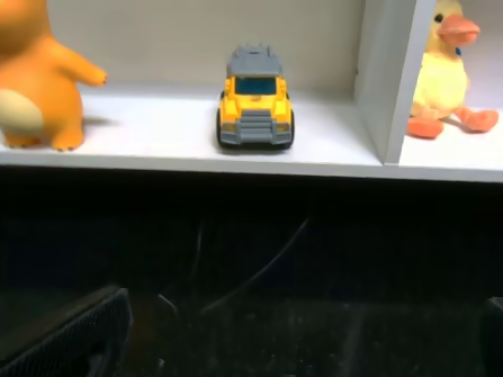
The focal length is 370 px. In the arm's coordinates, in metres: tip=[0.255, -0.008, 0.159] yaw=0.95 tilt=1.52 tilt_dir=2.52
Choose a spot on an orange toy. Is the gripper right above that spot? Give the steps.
Orange toy: pixel (29, 69)
Where the gripper would land: below the picture
Gap right in the picture ≈ -0.207 m
Gap up in the picture ≈ 0.207 m
Picture right, in the arm's axes = (cos(yaw), sin(yaw)) = (cos(0.95), sin(0.95)) = (0.582, 0.813)
Picture up, in the arm's axes = (-sin(yaw), cos(yaw)) = (-0.813, 0.582)
Move = gap right × picture right + gap up × picture up = -0.207 × (0.582, 0.813) + 0.207 × (-0.813, 0.582) = (-0.289, -0.048) m
New position = tip + move = (0.255, -0.008) + (-0.289, -0.048) = (-0.034, -0.056) m
Distance to move = √((-0.289)² + (-0.048)²) = 0.293 m
Lined up (within 0.02 m)? 0.293 ≥ 0.02, so no
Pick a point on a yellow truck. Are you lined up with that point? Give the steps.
Yellow truck: pixel (254, 114)
Where the gripper would land: below the picture
Gap right in the picture ≈ -0.037 m
Gap up in the picture ≈ 0.208 m
Picture right, in the arm's axes = (cos(yaw), sin(yaw)) = (cos(0.95), sin(0.95)) = (0.582, 0.813)
Picture up, in the arm's axes = (-sin(yaw), cos(yaw)) = (-0.813, 0.582)
Move = gap right × picture right + gap up × picture up = -0.037 × (0.582, 0.813) + 0.208 × (-0.813, 0.582) = (-0.191, 0.091) m
New position = tip + move = (0.255, -0.008) + (-0.191, 0.091) = (0.064, 0.083) m
Distance to move = √((-0.191)² + 0.091²) = 0.212 m
Lined up (within 0.02 m)? 0.212 ≥ 0.02, so no
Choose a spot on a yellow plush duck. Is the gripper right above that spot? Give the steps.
Yellow plush duck: pixel (442, 84)
Where the gripper would land: below the picture
Gap right in the picture ≈ 0.129 m
Gap up in the picture ≈ 0.294 m
Picture right, in the arm's axes = (cos(yaw), sin(yaw)) = (cos(0.95), sin(0.95)) = (0.582, 0.813)
Picture up, in the arm's axes = (-sin(yaw), cos(yaw)) = (-0.813, 0.582)
Move = gap right × picture right + gap up × picture up = 0.129 × (0.582, 0.813) + 0.294 × (-0.813, 0.582) = (-0.164, 0.276) m
New position = tip + move = (0.255, -0.008) + (-0.164, 0.276) = (0.091, 0.268) m
Distance to move = √((-0.164)² + 0.276²) = 0.321 m
Lined up (within 0.02 m)? 0.321 ≥ 0.02, so no
